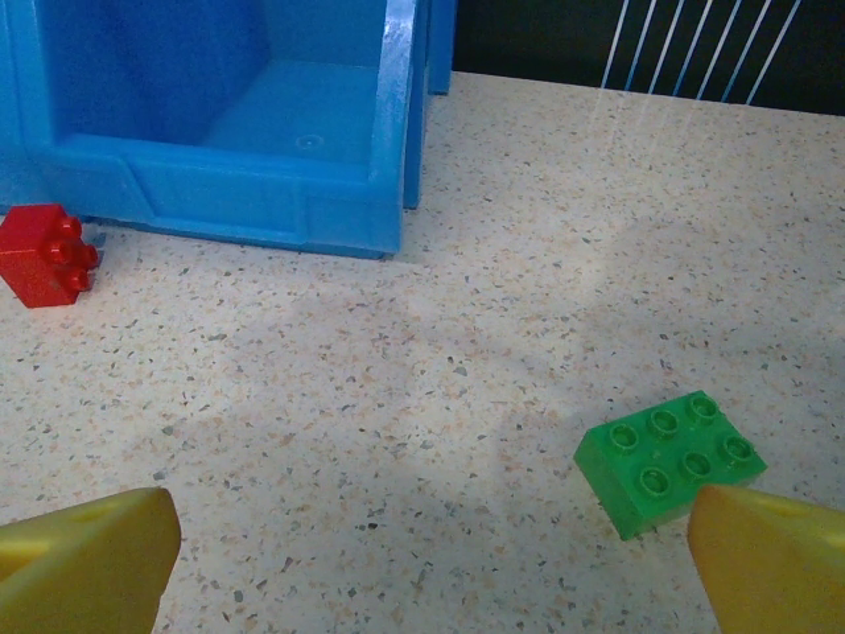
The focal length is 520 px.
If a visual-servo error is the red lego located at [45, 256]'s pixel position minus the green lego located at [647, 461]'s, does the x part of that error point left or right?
Left
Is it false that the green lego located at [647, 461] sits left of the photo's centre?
Yes
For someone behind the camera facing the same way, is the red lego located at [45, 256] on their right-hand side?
No
